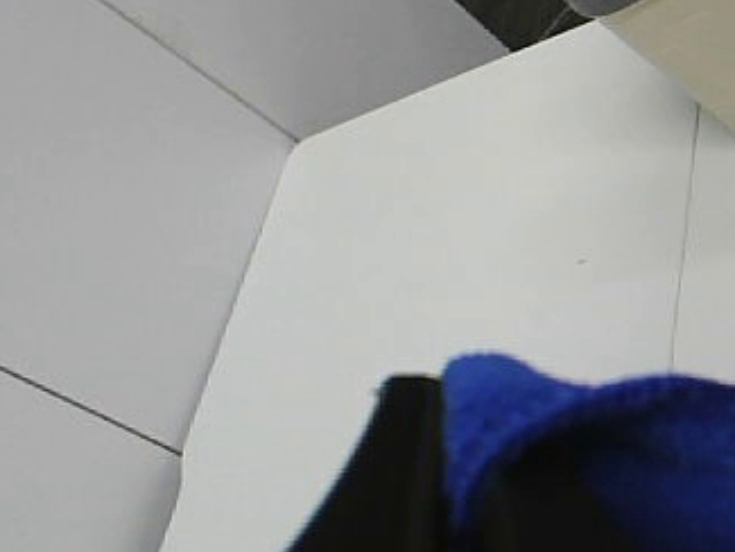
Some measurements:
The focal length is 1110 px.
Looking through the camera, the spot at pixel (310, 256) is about 122 cm away.
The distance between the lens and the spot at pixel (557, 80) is 104 cm.
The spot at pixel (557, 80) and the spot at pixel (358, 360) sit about 32 cm from each other.
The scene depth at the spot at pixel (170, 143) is 127 cm.
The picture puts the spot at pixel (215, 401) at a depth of 122 cm.
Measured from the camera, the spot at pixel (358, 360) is 106 cm away.
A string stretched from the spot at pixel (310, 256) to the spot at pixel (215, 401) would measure 18 cm.
